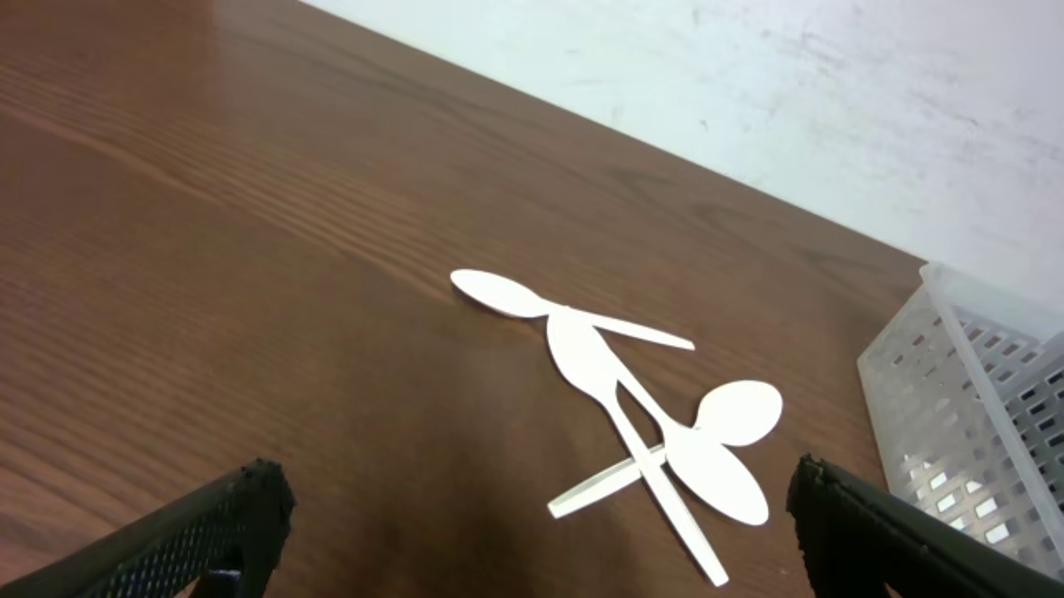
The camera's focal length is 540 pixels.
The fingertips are 144 mm off the work surface.
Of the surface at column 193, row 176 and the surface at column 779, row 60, the surface at column 779, row 60 is higher.
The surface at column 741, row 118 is 61 mm above the work surface.
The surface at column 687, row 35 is 114 mm above the work surface.
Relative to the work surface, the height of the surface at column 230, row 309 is 0 mm.
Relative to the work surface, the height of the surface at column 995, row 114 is 150 mm.
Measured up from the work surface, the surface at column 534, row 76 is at 19 mm.
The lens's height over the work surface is 230 mm.
